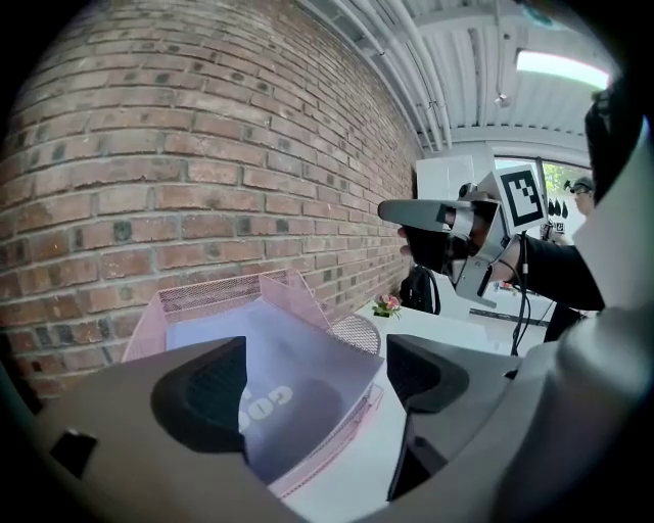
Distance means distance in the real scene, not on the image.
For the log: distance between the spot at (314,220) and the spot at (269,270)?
21.6 cm.

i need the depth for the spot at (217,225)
28.8 cm.

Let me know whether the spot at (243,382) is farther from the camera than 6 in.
No.

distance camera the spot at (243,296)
34.4 cm.

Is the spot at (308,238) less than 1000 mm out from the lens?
Yes.

